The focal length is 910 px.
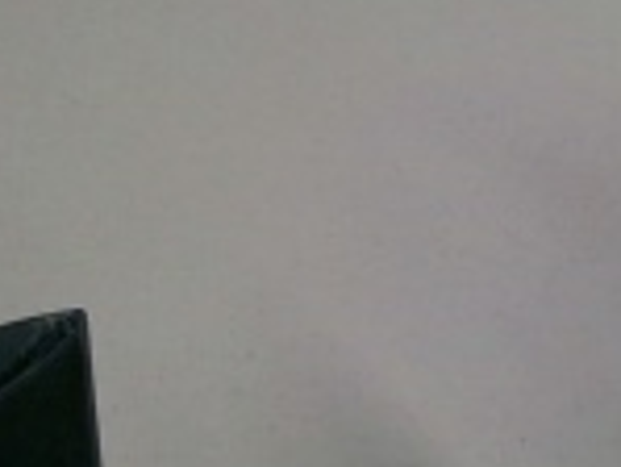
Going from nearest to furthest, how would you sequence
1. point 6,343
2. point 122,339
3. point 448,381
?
point 6,343 < point 448,381 < point 122,339

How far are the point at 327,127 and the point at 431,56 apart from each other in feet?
0.093

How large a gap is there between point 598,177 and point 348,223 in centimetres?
5.0

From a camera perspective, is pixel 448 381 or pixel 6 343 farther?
pixel 448 381

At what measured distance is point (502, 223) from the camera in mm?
169

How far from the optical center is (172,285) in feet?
0.613

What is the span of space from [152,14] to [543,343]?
0.143 metres

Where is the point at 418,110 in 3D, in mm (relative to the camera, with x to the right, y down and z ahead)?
(24, -26, 193)

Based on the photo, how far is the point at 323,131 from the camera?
199mm

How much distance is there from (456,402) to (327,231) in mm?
47

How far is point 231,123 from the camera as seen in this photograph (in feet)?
0.688

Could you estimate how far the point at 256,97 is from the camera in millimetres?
212

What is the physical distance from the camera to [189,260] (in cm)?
18.9

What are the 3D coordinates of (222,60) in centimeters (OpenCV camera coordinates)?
(-2.0, -4.1, 22.4)

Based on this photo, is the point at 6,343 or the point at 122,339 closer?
the point at 6,343

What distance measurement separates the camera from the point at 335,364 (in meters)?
0.163

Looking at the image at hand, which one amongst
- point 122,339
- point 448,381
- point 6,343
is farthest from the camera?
point 122,339

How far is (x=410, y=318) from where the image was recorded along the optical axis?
0.535 ft

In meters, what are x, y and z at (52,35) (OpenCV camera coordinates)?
(-0.066, -0.052, 0.252)

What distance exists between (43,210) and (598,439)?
0.133 m

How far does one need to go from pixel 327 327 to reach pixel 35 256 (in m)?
0.072

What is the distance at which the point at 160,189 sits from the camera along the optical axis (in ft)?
0.670
